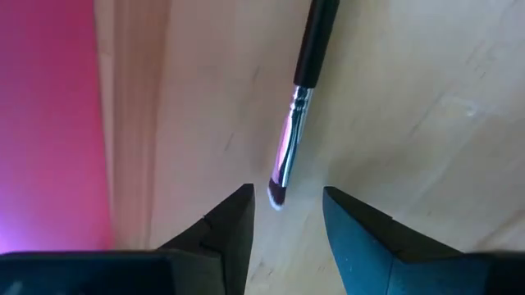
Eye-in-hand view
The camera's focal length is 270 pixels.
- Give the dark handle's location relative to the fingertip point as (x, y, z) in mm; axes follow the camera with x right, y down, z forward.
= 5, -49, -29
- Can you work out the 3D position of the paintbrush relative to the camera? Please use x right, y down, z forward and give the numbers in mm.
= 10, -3, 99
